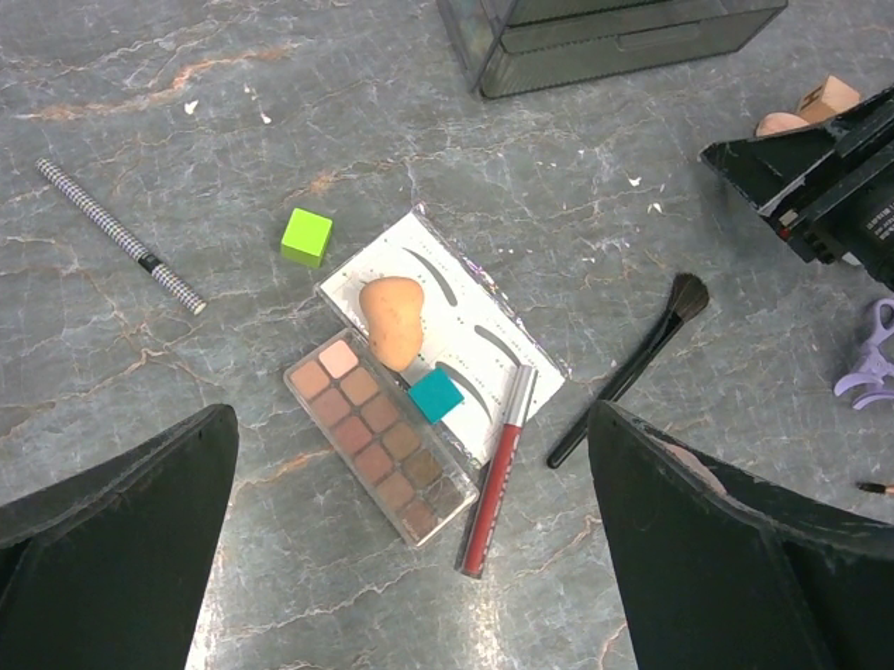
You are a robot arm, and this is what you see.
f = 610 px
Prompt: If the long brown eyeshadow palette seen at (393, 451) and the lilac scissors seen at (874, 369) were swept leftward together in the camera's view, which of the lilac scissors seen at (874, 369) or the long brown eyeshadow palette seen at (393, 451) would be at the back, liable to be bumped from behind?
Response: the lilac scissors

Prompt: If the lilac scissors seen at (874, 369) were knocked directly away from the black brush seen at (687, 301), would it slide toward the right or left edge of the picture?
Response: right

Prompt: Sorting the long brown eyeshadow palette seen at (393, 451) and the black brush seen at (687, 301) by pixel row counted from the top, smallest first, which ends up first in the list: the black brush seen at (687, 301) or the long brown eyeshadow palette seen at (393, 451)?
Response: the black brush

Prompt: Would pushing the black brush seen at (687, 301) to the left, as seen from the camera, move it toward the long brown eyeshadow palette seen at (393, 451)?
Response: yes

Prompt: Trimming the image from the top edge downward, which of the black brush seen at (687, 301) or the long brown eyeshadow palette seen at (393, 451) stays visible longer?
Response: the long brown eyeshadow palette

